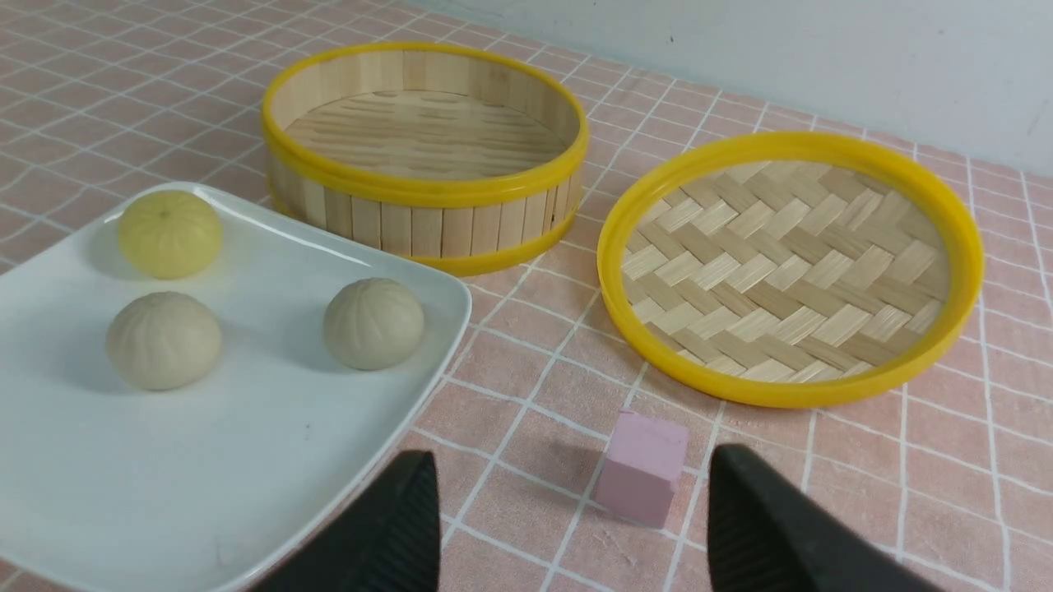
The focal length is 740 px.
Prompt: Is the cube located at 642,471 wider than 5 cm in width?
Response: nope

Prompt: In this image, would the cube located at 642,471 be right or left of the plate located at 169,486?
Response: right

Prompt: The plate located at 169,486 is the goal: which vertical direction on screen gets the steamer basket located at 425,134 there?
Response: down

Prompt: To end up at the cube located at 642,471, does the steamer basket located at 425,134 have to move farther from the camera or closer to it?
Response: closer

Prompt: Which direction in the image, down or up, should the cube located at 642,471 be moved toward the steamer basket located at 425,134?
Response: up

